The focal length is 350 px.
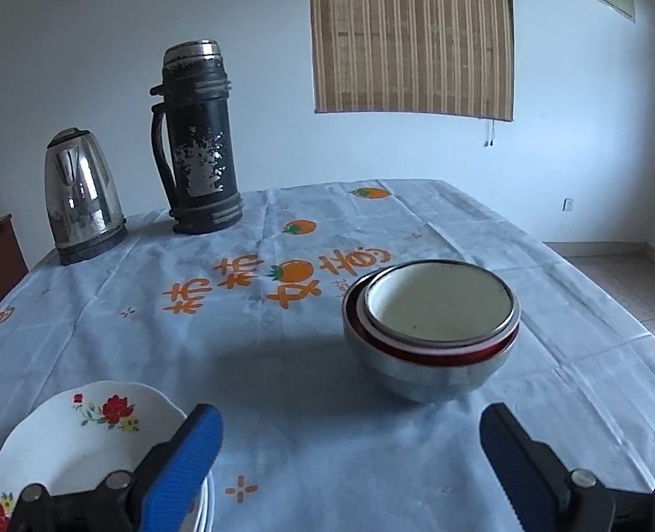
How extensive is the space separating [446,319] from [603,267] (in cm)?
277.6

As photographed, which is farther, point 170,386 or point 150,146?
point 150,146

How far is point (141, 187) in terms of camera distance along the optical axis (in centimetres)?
175.2

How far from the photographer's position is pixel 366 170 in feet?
6.18

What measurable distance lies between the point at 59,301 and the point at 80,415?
1.048 feet

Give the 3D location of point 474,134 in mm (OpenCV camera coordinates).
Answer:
(850, -810, 1831)

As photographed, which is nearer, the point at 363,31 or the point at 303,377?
the point at 303,377

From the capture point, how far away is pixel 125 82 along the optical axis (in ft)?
4.82

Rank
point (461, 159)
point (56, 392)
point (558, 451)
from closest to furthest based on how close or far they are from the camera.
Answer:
point (558, 451), point (56, 392), point (461, 159)

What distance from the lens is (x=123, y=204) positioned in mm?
1774

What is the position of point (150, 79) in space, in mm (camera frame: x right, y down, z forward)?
(-949, -1031, 1494)

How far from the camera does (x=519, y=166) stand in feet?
6.33

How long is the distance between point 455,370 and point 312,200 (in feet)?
1.78

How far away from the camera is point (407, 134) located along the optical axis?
71.46 inches

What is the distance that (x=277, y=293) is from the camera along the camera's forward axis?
37.9 cm

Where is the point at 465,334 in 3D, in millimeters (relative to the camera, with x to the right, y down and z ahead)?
(105, 51, 245)

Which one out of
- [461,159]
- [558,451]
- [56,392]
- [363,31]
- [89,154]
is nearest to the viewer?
[558,451]

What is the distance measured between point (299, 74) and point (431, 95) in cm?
73.2

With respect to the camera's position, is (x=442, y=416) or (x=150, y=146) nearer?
(x=442, y=416)

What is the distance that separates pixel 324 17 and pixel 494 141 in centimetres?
121.9

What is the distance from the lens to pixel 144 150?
1.66 m

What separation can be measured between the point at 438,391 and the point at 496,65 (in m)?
2.15

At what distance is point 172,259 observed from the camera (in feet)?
1.57
